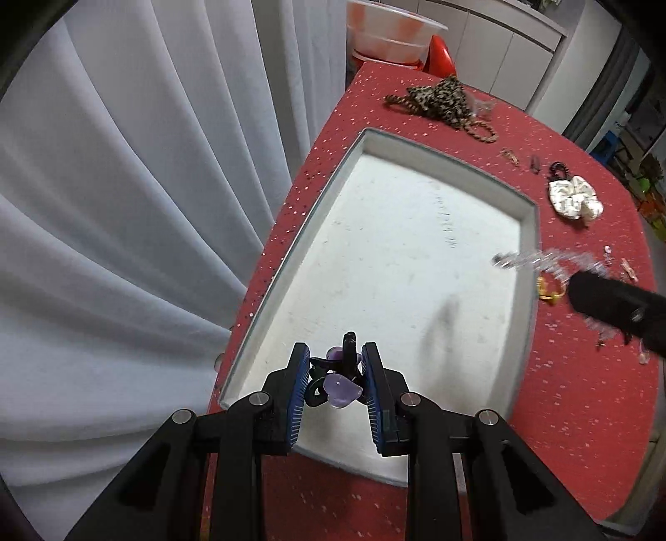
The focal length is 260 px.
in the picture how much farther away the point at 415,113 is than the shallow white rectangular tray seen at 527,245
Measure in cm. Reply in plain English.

by 8.7 centimetres

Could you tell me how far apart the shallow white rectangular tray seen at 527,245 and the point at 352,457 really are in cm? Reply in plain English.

I get 25.7 centimetres.

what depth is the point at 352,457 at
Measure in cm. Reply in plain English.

16.5 centimetres.

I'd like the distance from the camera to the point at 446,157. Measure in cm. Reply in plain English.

22.4 centimetres from the camera.

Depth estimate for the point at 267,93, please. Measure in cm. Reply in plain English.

Looks like 36.9 centimetres.

